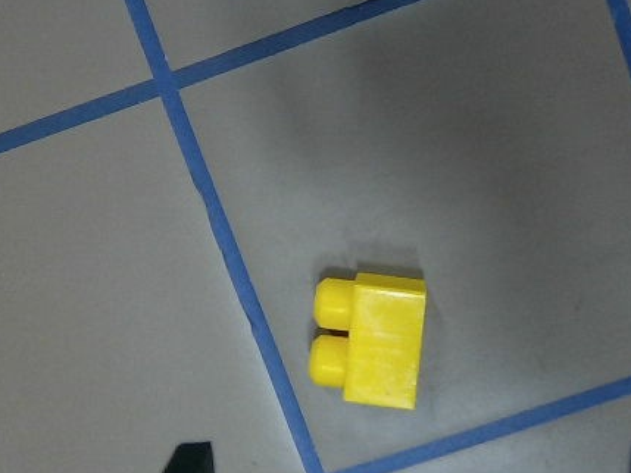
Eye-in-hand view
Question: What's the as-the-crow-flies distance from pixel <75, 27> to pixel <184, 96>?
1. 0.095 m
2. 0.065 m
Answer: 2

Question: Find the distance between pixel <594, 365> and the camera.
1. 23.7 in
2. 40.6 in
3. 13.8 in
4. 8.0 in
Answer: 3

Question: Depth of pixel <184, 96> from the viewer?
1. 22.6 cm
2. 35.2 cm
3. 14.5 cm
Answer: 2

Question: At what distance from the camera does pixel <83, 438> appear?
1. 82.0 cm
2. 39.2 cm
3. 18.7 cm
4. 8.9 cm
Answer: 2

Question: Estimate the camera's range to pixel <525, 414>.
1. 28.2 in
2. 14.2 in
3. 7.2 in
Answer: 2

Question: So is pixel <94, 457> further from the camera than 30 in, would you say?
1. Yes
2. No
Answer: 2

